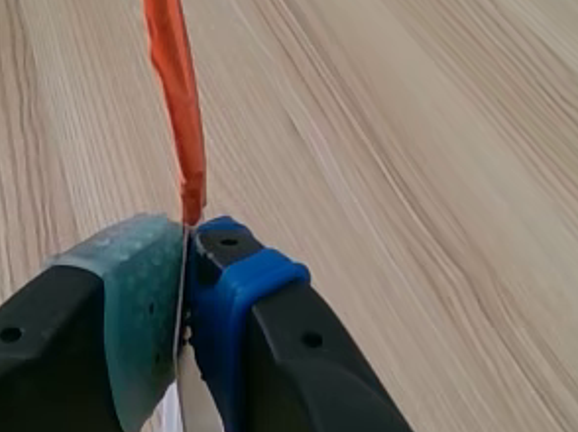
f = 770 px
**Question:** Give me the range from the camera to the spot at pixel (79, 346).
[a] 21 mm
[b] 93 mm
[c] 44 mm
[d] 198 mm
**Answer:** b

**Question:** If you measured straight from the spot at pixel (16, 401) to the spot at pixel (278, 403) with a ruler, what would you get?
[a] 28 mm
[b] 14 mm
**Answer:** a

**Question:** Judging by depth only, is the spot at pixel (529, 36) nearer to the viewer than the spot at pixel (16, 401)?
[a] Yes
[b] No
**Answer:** b

